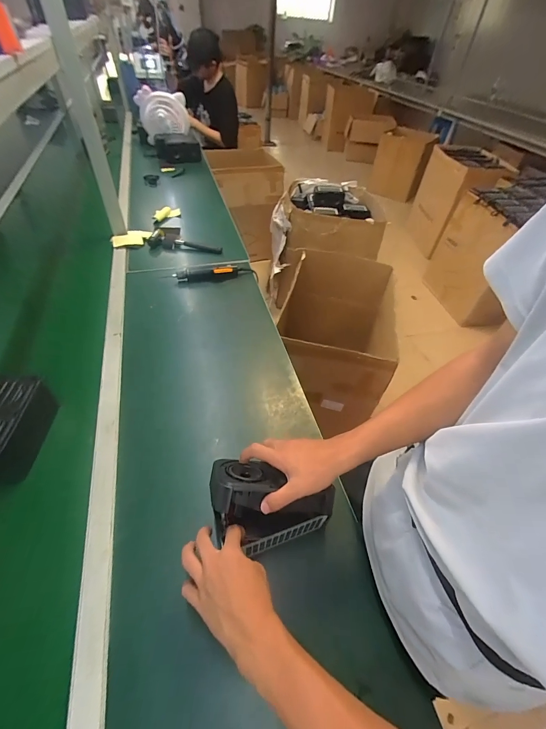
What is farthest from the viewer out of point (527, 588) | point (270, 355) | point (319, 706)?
point (270, 355)

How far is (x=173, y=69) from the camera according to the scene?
2.095m

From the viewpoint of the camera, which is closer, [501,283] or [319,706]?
[319,706]

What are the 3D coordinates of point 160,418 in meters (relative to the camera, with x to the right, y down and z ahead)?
(-0.256, 0.122, 0.716)

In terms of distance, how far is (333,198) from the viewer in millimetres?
1835

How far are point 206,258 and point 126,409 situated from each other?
618mm

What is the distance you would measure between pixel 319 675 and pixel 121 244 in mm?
1210

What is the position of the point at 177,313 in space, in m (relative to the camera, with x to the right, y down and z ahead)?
(-0.270, -0.146, 0.894)

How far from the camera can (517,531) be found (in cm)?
23.9

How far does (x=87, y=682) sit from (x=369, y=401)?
952 millimetres

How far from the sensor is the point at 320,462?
0.425 metres

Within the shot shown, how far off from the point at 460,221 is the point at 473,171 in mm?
501

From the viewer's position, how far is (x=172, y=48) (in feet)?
6.627

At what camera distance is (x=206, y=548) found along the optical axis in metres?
0.407

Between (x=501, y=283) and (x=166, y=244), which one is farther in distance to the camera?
(x=166, y=244)

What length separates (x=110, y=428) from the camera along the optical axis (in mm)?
627

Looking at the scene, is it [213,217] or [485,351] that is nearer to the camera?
[485,351]

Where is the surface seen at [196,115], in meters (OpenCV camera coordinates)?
(-0.539, -1.763, 2.226)

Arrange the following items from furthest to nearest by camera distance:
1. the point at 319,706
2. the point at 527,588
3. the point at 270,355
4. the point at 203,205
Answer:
the point at 203,205
the point at 270,355
the point at 319,706
the point at 527,588

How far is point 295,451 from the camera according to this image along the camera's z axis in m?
0.454

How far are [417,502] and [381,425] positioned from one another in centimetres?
10.0

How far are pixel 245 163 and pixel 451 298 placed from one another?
165.2 cm

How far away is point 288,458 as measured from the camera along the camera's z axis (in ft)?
1.465
